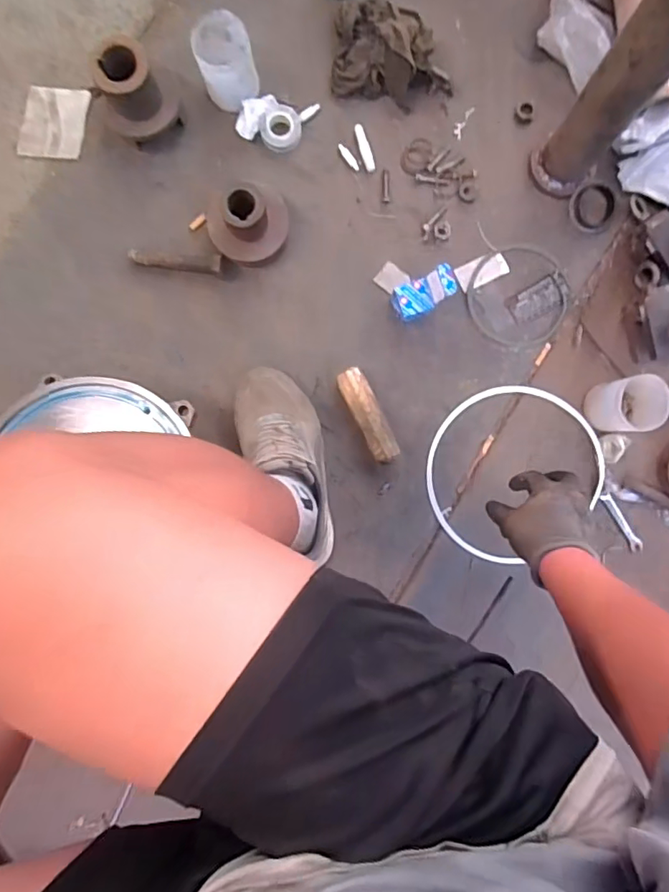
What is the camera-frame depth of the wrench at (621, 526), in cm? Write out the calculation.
Edges: (602, 493), (640, 551)
Real size across the line of sight ≈ 10.5 cm
Size in pixels = √((640 − 602)² + (551 − 493)²) = 69 px
Focal length ≈ 540 px
Depth = focal length × real size / size in pixels = 540 × 10.5 / 69 = 82.2 cm
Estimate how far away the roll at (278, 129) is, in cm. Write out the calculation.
Edges: (280, 104), (280, 153)
Real size across the line of sight ≈ 7.2 cm
Size in pixels = 153 − 104 = 49 px
Depth = focal length × real size / size in pixels = 540 × 7.2 / 49 = 79.3 cm
